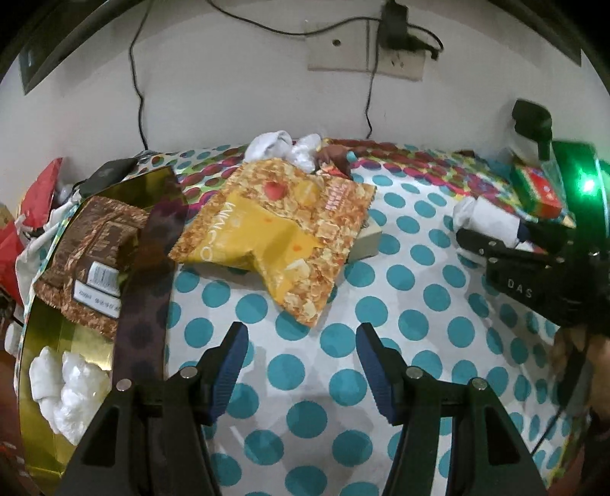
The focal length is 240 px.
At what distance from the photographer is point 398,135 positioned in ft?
1.044

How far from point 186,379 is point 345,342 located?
0.107 meters

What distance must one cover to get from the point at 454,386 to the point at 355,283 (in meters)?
0.116

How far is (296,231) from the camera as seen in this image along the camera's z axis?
0.169 metres

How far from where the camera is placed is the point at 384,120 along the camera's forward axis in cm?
30.2

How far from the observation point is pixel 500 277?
113 mm

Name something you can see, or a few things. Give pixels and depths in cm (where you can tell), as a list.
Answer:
- towel [484,218]: 15.4 cm
- yellow snack bag [275,233]: 15.8 cm
- gold box [50,343]
- brown snack pack [88,263]

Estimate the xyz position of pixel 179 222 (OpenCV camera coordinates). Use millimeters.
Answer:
(-125, -41, 215)

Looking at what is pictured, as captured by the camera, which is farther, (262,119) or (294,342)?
(262,119)

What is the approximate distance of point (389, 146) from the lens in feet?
1.035

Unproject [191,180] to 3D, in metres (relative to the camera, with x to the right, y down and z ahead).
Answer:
(-0.151, -0.114, 0.283)

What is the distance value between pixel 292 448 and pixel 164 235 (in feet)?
0.625

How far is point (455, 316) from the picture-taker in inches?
5.96

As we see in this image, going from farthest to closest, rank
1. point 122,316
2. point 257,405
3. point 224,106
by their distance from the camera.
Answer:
point 224,106 > point 257,405 > point 122,316

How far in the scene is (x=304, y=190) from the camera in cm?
17.3

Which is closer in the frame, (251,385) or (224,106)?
(251,385)

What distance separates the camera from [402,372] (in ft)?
0.243

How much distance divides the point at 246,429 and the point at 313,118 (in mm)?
383
